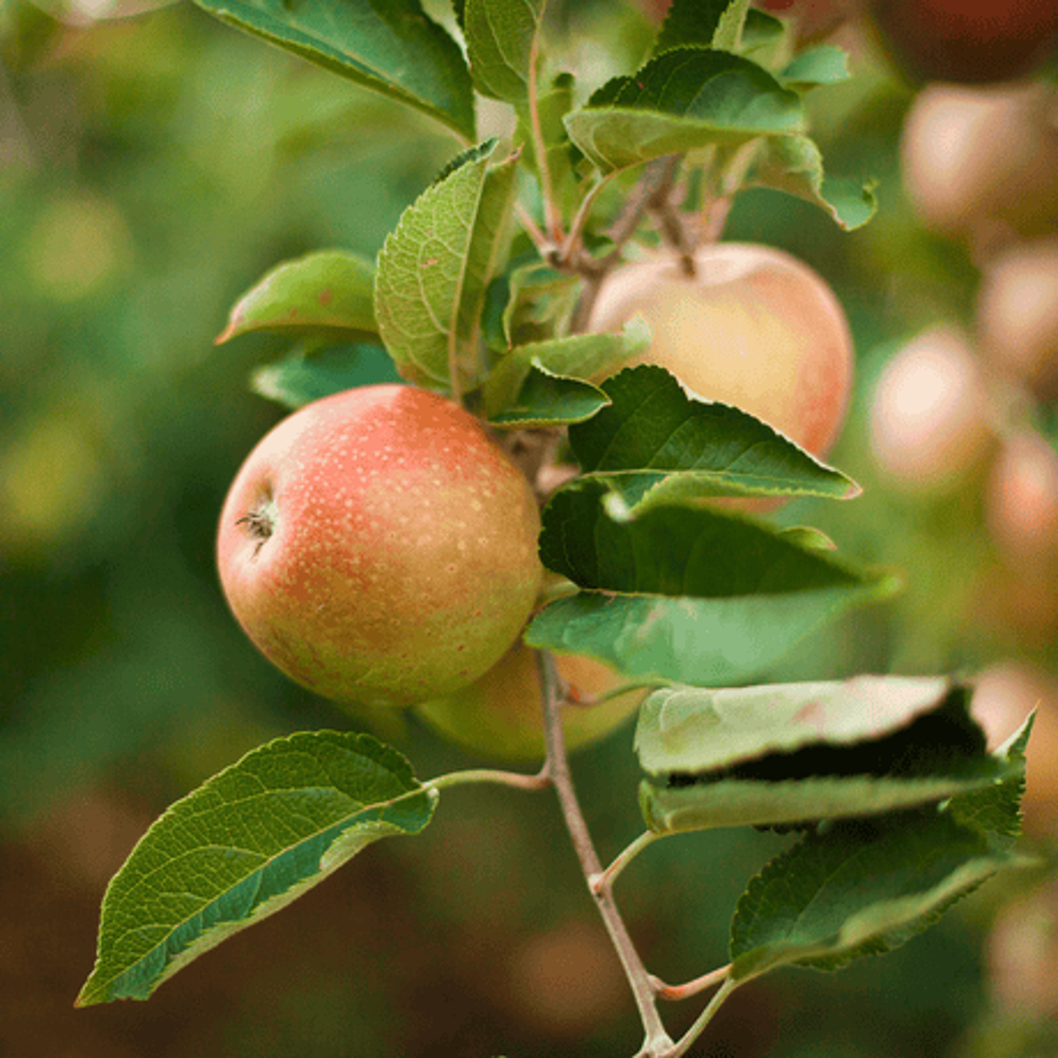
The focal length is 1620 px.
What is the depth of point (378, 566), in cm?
34.3
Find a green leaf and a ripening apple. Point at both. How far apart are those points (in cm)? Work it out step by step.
Green leaf: at (806, 750), depth ≈ 30.9 cm
Ripening apple: at (380, 548), depth ≈ 34.3 cm
Gap across the image ≈ 9.2 cm
Depth gap = 34.3 - 30.9 = 3.4 cm
Total distance = √(gap across the image² + depth gap²) = √(9.2² + 3.4²) = 9.8 cm
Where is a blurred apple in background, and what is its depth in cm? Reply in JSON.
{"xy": [744, 334], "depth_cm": 40.8}
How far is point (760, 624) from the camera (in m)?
0.286
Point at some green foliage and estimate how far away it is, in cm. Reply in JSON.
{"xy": [249, 852], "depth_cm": 33.7}
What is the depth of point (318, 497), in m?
0.346
